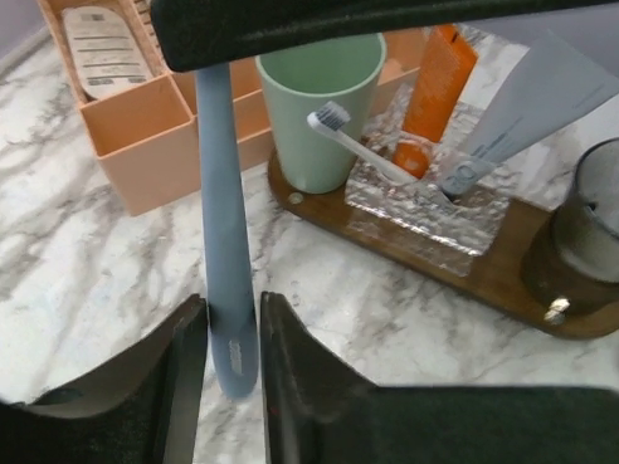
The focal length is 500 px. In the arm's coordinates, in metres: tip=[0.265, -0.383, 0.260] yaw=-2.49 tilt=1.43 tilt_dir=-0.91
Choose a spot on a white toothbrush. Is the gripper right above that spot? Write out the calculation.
White toothbrush: pixel (331, 117)
Where the gripper would land: (232, 304)
Error right in the image ~ 0.045 m
Error up in the image ~ 0.135 m
Image right, in the arm's axes = (cos(yaw), sin(yaw)) = (cos(-2.49), sin(-2.49)) = (-0.795, -0.606)
Image up, in the arm's axes = (-sin(yaw), cos(yaw)) = (0.606, -0.795)
Move = error right * image right + error up * image up = 0.045 * (-0.795, -0.606) + 0.135 * (0.606, -0.795) = (0.046, -0.135) m
Target = tip + move = (0.265, -0.383) + (0.046, -0.135) = (0.311, -0.518) m
Length of the move = sqrt(0.046**2 + (-0.135)**2) = 0.143 m
Lined up (within 0.02 m)? 0.143 >= 0.02, so no
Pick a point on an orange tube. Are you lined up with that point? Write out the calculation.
Orange tube: pixel (448, 59)
Where the gripper would land: (232, 304)
Error right in the image ~ 0.121 m
Error up in the image ~ 0.188 m
Image right, in the arm's axes = (cos(yaw), sin(yaw)) = (cos(-2.49), sin(-2.49)) = (-0.795, -0.606)
Image up, in the arm's axes = (-sin(yaw), cos(yaw)) = (0.606, -0.795)
Move = error right * image right + error up * image up = 0.121 * (-0.795, -0.606) + 0.188 * (0.606, -0.795) = (0.018, -0.223) m
Target = tip + move = (0.265, -0.383) + (0.018, -0.223) = (0.283, -0.606) m
Length of the move = sqrt(0.018**2 + (-0.223)**2) = 0.224 m
Lined up (within 0.02 m)? 0.224 >= 0.02, so no
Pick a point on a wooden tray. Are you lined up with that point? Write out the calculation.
Wooden tray: pixel (493, 283)
Where the gripper would land: (232, 304)
Error right in the image ~ 0.170 m
Error up in the image ~ 0.104 m
Image right, in the arm's axes = (cos(yaw), sin(yaw)) = (cos(-2.49), sin(-2.49)) = (-0.795, -0.606)
Image up, in the arm's axes = (-sin(yaw), cos(yaw)) = (0.606, -0.795)
Move = error right * image right + error up * image up = 0.170 * (-0.795, -0.606) + 0.104 * (0.606, -0.795) = (-0.072, -0.186) m
Target = tip + move = (0.265, -0.383) + (-0.072, -0.186) = (0.193, -0.569) m
Length of the move = sqrt((-0.072)**2 + (-0.186)**2) = 0.199 m
Lined up (within 0.02 m)? 0.199 >= 0.02, so no
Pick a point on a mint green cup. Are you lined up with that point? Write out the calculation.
Mint green cup: pixel (308, 76)
Where the gripper would land: (232, 304)
Error right in the image ~ 0.040 m
Error up in the image ~ 0.251 m
Image right, in the arm's axes = (cos(yaw), sin(yaw)) = (cos(-2.49), sin(-2.49)) = (-0.795, -0.606)
Image up, in the arm's axes = (-sin(yaw), cos(yaw)) = (0.606, -0.795)
Move = error right * image right + error up * image up = 0.040 * (-0.795, -0.606) + 0.251 * (0.606, -0.795) = (0.120, -0.224) m
Target = tip + move = (0.265, -0.383) + (0.120, -0.224) = (0.385, -0.607) m
Length of the move = sqrt(0.120**2 + (-0.224)**2) = 0.254 m
Lined up (within 0.02 m)? 0.254 >= 0.02, so no
